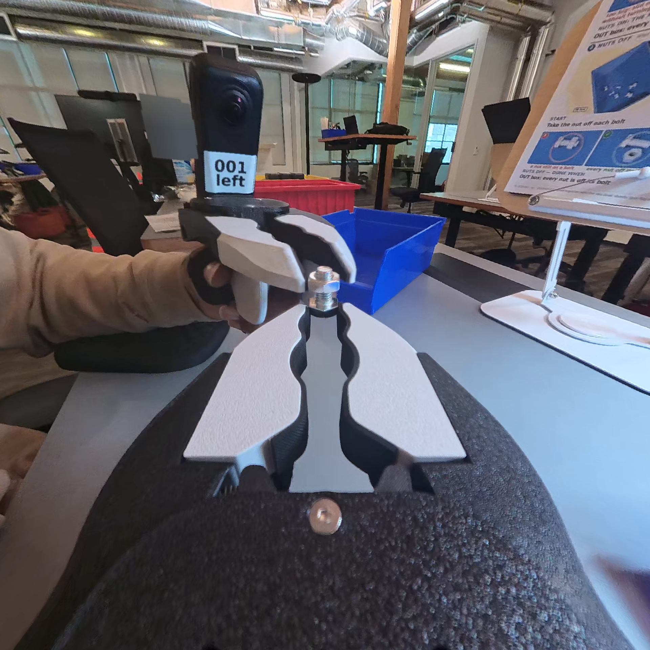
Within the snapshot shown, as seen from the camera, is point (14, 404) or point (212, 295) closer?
point (212, 295)

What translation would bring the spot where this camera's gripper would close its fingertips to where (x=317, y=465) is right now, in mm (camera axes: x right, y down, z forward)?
(-6, 117, 67)

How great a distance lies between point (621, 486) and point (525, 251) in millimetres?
3734

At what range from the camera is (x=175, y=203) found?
46.43 inches

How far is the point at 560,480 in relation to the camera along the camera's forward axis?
20.2cm

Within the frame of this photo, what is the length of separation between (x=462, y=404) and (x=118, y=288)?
0.32 metres

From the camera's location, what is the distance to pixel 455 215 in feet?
7.01

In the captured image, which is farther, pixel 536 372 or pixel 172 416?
pixel 536 372

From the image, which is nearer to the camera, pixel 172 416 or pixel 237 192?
pixel 172 416

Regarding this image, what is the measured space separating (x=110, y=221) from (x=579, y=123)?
1.24 m

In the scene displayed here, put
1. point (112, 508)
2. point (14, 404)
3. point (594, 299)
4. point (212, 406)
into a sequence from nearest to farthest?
point (112, 508) < point (212, 406) < point (14, 404) < point (594, 299)

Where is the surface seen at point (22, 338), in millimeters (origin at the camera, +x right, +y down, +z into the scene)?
(-303, 13, 273)

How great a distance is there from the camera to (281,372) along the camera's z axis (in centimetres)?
8.7

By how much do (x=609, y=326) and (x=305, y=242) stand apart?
453mm

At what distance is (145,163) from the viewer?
2.37 m

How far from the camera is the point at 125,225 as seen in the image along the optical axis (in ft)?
3.37

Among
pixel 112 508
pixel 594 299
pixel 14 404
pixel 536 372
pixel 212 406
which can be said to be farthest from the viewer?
pixel 594 299

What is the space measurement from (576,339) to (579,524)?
0.862 ft

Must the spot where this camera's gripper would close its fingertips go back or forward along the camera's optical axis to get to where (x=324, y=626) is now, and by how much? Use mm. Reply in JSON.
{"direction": "back", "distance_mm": 106}

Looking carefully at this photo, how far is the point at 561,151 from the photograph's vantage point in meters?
0.33

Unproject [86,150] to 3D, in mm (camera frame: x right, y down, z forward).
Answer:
(-877, -641, 1003)

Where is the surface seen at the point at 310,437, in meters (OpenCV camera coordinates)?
(-0.012, 0.096, 0.231)

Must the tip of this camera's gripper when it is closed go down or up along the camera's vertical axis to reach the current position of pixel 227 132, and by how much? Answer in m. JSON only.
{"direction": "up", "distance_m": 0.126}

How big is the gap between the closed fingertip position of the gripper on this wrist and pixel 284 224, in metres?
0.07

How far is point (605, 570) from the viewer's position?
158mm

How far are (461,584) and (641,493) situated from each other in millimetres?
269

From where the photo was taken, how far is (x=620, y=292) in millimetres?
1511
